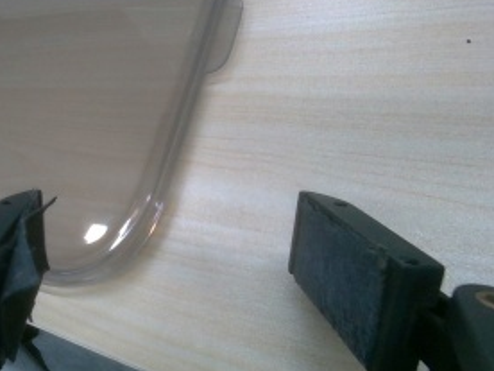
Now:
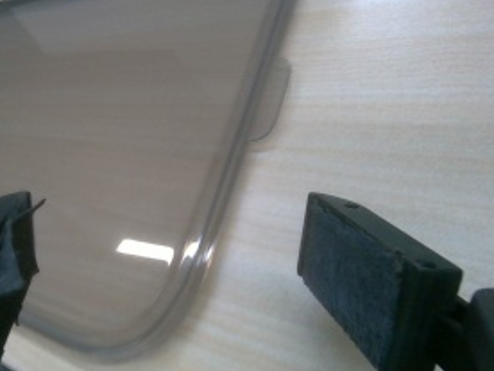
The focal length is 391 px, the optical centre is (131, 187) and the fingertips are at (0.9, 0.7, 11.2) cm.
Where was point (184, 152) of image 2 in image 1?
[144, 89]
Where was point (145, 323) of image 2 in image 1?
[109, 246]
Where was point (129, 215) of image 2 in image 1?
[90, 152]
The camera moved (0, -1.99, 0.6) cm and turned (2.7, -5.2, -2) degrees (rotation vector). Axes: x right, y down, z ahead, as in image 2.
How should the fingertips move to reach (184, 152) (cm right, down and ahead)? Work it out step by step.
Match in image 1: (144, 89)
Lens distortion: small
Corrected for the turn = (144, 89) rotated by (-2.7, 5.2, 2) degrees = (182, 109)
Parallax in y = 109 − 152 = -43 px
Pixels from centre = 109 − 187 = -78 px
Depth = (focal length × move down − pixels from centre × move ahead) ÷ parallax = (391 × (-1.99) − (-78) × 0.6) ÷ (-43) = (-778.09 − (-46.8)) ÷ (-43) = -731.29 ÷ (-43) = 17.0 cm
Right of the camera = (x − centre x) × depth ÷ focal length = (184 − 131) × 17.0 ÷ 391 = 2.3 cm
Down from the camera = (y − centre y) × depth ÷ focal length = (152 − 187) × 17.0 ÷ 391 = -1.5 cm
Offset = (right, down, depth) − fingertips = (2.3, -1.5, 17.0) − (0.9, 0.7, 11.2) = (1.4, -2.2, 5.8) cm
Would the fingertips close on that exact spot? no
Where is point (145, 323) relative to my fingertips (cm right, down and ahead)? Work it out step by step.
Match in image 1: (109, 246)
Lens distortion: small
Corrected for the turn = (109, 246) rotated by (-2.7, 5.2, 2) degrees = (142, 265)
Parallax in y = 265 − 323 = -58 px
Pixels from centre = 265 − 187 = 78 px
Depth = (focal length × move down − pixels from centre × move ahead) ÷ parallax = (391 × (-1.99) − 78 × 0.6) ÷ (-58) = (-778.09 − 46.8) ÷ (-58) = -824.89 ÷ (-58) = 14.2 cm
Right of the camera = (x − centre x) × depth ÷ focal length = (145 − 131) × 14.2 ÷ 391 = 0.5 cm
Down from the camera = (y − centre y) × depth ÷ focal length = (323 − 187) × 14.2 ÷ 391 = 4.9 cm
Offset = (right, down, depth) − fingertips = (0.5, 4.9, 14.2) − (0.9, 0.7, 11.2) = (-0.4, 4.2, 3.0) cm
Would the fingertips close on that exact spot? no
